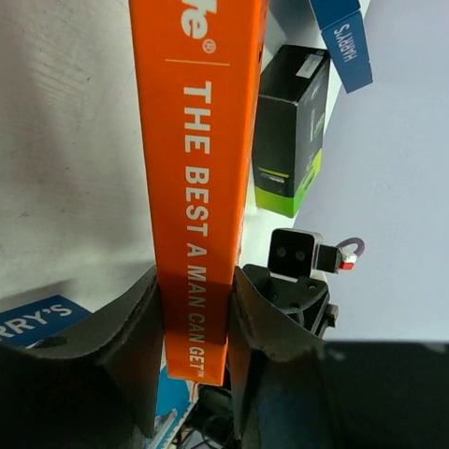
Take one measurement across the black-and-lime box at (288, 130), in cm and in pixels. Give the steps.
Physical size ≈ 20.0 cm
Edge pixels: (281, 213), (297, 47)
Size in the image = sqrt((297 - 281)^2 + (213 - 47)^2) = 167 px
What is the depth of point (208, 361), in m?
0.144
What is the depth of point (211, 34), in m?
0.071
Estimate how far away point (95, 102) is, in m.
0.209
